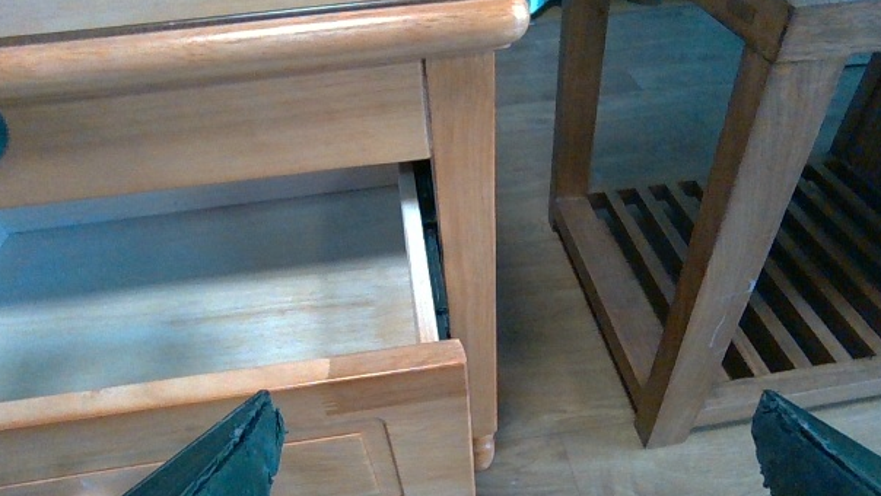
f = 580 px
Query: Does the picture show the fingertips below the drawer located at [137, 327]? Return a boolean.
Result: True
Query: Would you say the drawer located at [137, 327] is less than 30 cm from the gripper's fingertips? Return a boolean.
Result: False
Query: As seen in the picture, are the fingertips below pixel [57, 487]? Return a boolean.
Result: False
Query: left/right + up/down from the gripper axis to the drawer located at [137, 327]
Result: Left: 23.2 cm; down: 16.3 cm
